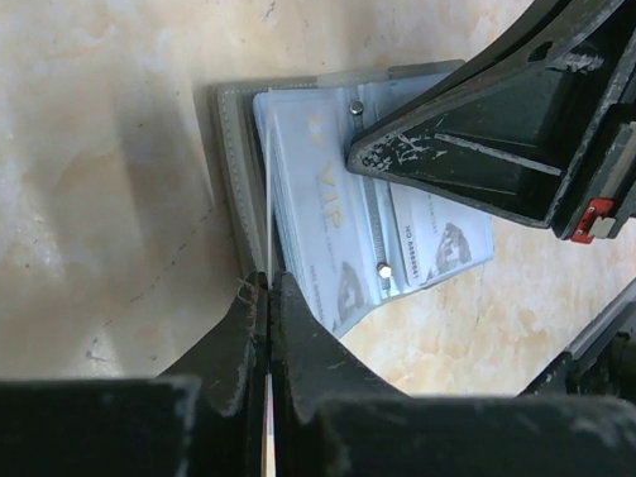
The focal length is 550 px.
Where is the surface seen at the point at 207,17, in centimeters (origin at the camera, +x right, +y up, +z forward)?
(-3.8, 7.6, 18.1)

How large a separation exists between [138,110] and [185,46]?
3.0 centimetres

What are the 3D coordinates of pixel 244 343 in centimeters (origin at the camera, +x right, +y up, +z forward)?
(-1.3, -1.8, 9.4)

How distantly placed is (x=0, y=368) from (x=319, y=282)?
0.362 ft

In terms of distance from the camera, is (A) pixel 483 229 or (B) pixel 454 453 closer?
(B) pixel 454 453

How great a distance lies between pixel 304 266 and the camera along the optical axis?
0.200 metres

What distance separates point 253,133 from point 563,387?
34.7 cm

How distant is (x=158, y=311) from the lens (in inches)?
6.57

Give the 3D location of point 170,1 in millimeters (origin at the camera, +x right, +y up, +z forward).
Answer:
(-48, 77, 170)

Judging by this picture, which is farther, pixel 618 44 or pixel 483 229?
pixel 483 229

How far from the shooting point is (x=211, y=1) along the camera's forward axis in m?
0.182

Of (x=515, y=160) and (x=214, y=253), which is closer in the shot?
(x=214, y=253)

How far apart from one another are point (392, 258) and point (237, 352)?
158mm

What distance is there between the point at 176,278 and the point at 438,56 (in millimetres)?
200

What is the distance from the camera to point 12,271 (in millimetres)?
134

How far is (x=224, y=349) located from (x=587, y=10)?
0.158m

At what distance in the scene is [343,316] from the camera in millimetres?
217

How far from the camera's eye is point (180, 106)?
17.3 cm

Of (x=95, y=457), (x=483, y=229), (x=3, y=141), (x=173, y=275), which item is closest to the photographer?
(x=95, y=457)

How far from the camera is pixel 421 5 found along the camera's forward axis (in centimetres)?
28.6

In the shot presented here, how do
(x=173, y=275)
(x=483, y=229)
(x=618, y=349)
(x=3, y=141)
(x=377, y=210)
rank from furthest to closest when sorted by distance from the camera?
(x=618, y=349) > (x=483, y=229) > (x=377, y=210) > (x=173, y=275) > (x=3, y=141)

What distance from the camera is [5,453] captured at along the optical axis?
3.0cm

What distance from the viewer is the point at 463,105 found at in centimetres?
20.4
